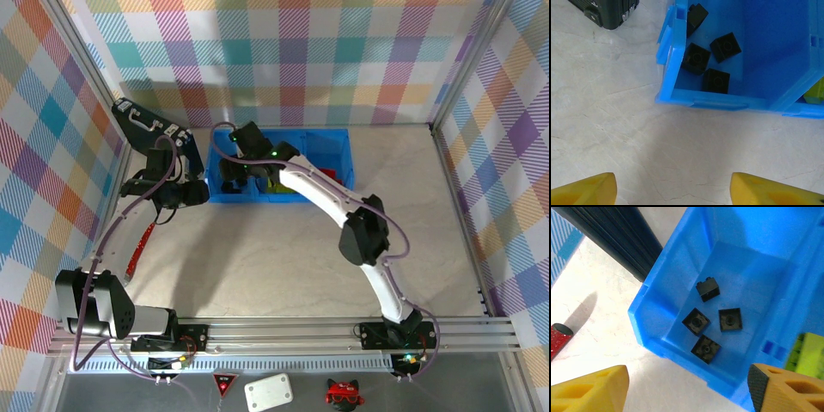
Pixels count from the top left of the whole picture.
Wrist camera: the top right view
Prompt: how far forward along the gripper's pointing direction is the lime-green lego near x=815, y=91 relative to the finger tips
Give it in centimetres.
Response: 20.0 cm

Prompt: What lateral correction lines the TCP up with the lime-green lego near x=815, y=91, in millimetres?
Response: right: 224 mm

